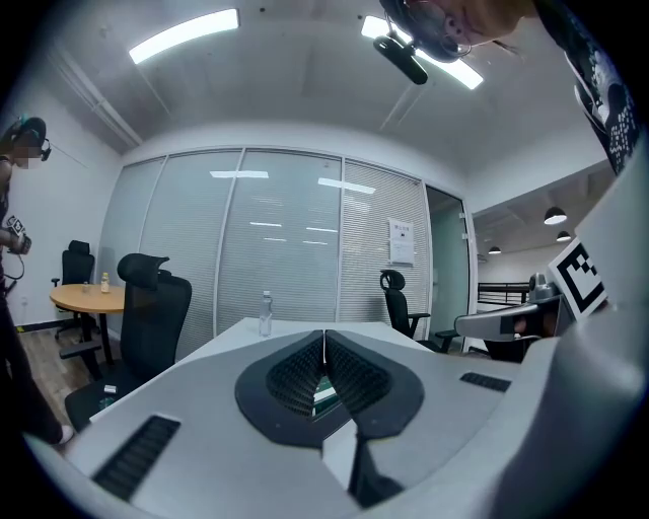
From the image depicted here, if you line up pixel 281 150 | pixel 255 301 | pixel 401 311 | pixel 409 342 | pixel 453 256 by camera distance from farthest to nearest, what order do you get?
1. pixel 453 256
2. pixel 281 150
3. pixel 255 301
4. pixel 401 311
5. pixel 409 342

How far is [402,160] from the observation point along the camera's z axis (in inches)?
64.22

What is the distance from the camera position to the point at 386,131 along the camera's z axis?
64.81 inches

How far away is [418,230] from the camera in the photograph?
1.534m

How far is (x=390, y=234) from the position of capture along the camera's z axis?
146.6cm

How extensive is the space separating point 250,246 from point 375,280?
3.883ft

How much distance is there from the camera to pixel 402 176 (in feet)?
5.225

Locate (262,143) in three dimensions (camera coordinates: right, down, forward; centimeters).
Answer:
(-64.7, -128.4, 139.0)

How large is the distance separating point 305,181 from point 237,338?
4.595 feet

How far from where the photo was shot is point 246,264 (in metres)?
1.248

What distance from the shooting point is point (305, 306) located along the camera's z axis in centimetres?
128.2

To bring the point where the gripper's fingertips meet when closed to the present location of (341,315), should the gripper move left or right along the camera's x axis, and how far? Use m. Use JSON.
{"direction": "right", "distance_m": 0.177}

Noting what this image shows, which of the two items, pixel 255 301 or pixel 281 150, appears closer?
pixel 255 301

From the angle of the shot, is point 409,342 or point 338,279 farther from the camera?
point 338,279

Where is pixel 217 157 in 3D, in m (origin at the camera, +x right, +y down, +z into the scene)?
(-1.123, -1.110, 1.293)

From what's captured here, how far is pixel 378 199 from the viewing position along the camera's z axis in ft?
4.919

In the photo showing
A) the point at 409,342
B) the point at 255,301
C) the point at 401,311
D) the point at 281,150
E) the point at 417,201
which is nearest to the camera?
the point at 409,342

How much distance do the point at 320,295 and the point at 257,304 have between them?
0.559m

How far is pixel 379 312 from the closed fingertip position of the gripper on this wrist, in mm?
1454

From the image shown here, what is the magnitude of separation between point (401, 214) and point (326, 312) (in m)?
1.293

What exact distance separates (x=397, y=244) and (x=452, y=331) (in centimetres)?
94.2

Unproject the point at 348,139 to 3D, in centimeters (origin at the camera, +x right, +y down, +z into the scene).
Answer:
(33.5, -144.9, 154.9)

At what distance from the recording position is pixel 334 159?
148.2cm

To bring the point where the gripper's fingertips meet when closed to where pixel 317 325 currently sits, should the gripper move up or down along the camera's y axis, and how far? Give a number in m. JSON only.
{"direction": "down", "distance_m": 0.383}

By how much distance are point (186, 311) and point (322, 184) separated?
4.788ft

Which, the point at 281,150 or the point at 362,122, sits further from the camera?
the point at 362,122

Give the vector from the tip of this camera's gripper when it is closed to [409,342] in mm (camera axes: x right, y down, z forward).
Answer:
(452, 379, 560)
